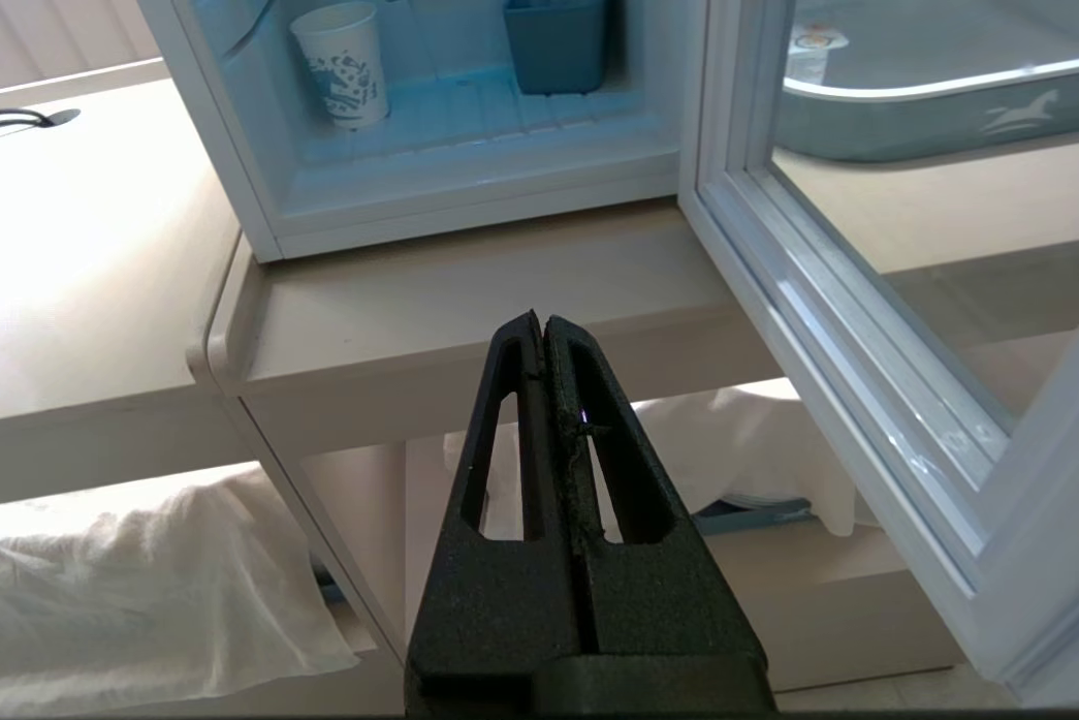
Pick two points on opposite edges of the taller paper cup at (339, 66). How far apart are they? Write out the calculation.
True size ≈ 6.0 cm
Opposite edges: (310, 70), (380, 61)
Size in pixels = √((380 - 310)² + (70 - 61)²) = 71 px
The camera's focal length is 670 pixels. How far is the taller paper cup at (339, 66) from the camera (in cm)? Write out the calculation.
Distance = focal length × true size / size in pixels = 670 × 6.0 / 71 = 56.6 cm
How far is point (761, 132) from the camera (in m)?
0.42
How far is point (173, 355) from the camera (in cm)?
50.4
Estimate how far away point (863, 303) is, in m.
0.34
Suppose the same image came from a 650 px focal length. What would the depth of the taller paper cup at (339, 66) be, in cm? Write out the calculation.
Distance = focal length × true size / size in pixels = 650 × 6.0 / 71 = 54.9 cm
